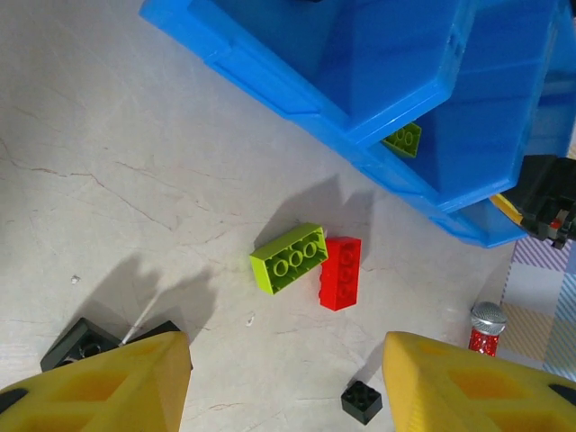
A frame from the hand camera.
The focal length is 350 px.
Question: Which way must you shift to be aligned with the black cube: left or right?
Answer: right

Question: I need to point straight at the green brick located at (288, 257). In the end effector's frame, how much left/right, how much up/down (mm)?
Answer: right: 4 millimeters, then down: 79 millimeters

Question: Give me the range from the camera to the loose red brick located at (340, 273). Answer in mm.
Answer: 321 millimeters

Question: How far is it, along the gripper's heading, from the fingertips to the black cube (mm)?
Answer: 180 millimeters

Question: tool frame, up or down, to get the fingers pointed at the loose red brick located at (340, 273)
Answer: down

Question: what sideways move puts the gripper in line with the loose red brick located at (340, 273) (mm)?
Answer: right: 52 millimeters

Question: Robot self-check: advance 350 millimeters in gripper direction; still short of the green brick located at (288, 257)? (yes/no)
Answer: no

